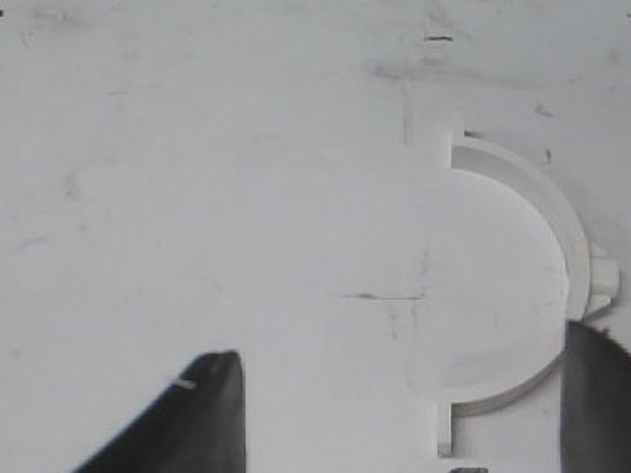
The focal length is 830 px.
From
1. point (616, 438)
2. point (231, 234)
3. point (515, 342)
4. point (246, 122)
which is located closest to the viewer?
point (616, 438)

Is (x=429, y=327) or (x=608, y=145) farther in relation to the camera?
(x=608, y=145)

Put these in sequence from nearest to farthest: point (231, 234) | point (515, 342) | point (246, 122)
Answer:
1. point (515, 342)
2. point (231, 234)
3. point (246, 122)

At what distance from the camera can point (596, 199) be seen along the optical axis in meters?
0.369

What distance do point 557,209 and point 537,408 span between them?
0.083m

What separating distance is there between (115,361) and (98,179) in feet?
0.296

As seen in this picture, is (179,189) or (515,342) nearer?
(515,342)

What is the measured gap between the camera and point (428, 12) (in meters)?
0.427

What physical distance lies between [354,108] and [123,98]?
11.5cm

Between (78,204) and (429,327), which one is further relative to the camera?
(78,204)

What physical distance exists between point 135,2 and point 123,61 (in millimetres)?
40

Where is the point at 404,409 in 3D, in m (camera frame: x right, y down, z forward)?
(0.036, 0.069, 0.337)

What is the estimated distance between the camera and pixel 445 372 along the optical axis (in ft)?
1.122

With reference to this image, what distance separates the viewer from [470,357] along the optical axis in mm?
343

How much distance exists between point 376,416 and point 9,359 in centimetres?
15.4

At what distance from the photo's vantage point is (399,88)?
407 mm

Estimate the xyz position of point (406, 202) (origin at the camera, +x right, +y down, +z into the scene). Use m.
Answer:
(0.042, -0.015, 0.378)

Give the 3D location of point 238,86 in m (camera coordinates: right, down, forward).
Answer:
(-0.039, -0.075, 0.416)

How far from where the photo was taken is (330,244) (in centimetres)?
37.3

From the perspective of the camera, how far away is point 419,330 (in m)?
0.351

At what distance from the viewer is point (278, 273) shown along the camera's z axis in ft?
1.211

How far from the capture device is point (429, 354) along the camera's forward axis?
34.6 cm

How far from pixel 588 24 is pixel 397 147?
124 mm
